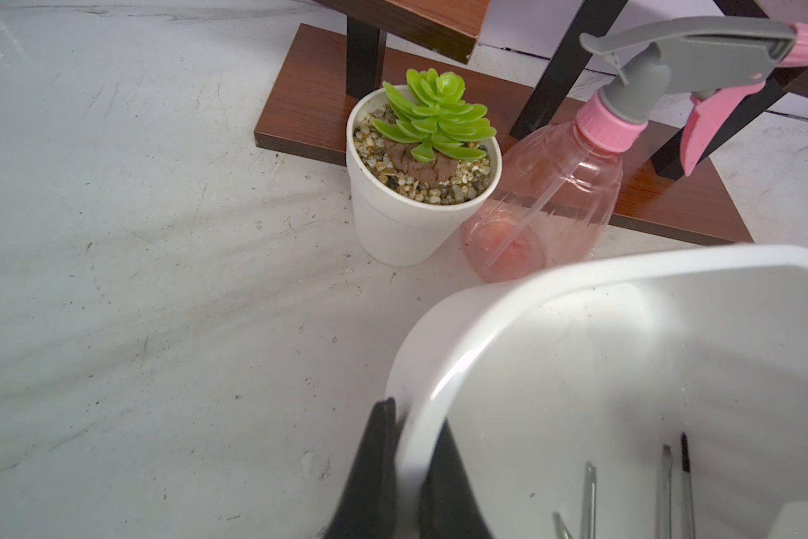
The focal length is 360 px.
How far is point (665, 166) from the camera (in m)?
0.370
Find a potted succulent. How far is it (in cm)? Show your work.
Location: (423, 148)
Edge pixels: (349, 175), (500, 156)
Apparent size = √((500 − 349)² + (175 − 156)²) = 152 px
True size ≈ 9.0 cm
Depth = focal length × true size / apparent size = 360 × 9.0 / 152 = 21.3 cm
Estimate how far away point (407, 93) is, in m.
0.203
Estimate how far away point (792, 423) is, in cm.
13.9
